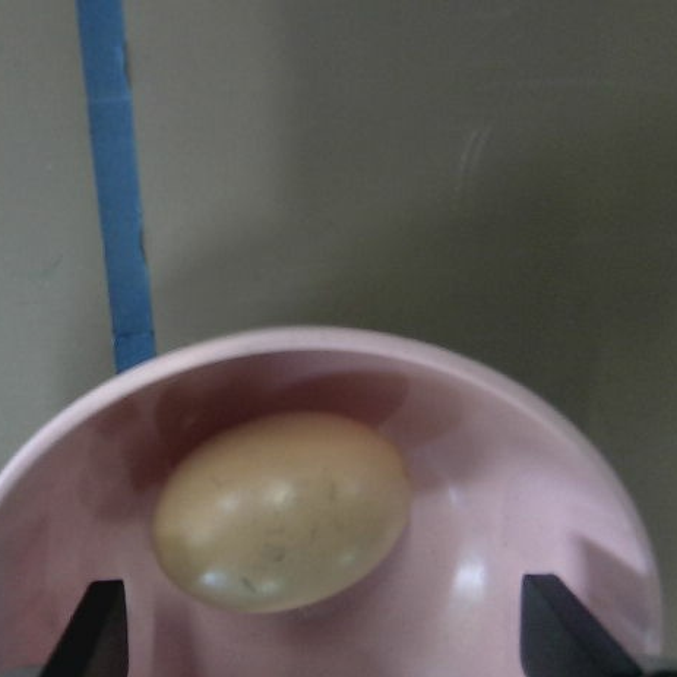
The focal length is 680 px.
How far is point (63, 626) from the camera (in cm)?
14.9
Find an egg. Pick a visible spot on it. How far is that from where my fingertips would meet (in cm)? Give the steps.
Where the fingertips would meet: at (318, 596), depth ≈ 16.0 cm
Egg: at (282, 511), depth ≈ 14.3 cm
Forward = object depth - fingertip depth = 14.3 - 16.0 = -1.7 cm
Right of the fingertips ≈ -0.9 cm
Down from the fingertips ≈ -2.4 cm
Straight-line distance = sqrt(forward^2 + right^2 + down^2) = sqrt((-1.7)^2 + (-0.9)^2 + (-2.4)^2) = 3.1 cm
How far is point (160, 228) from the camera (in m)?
0.159
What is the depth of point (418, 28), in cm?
15.1
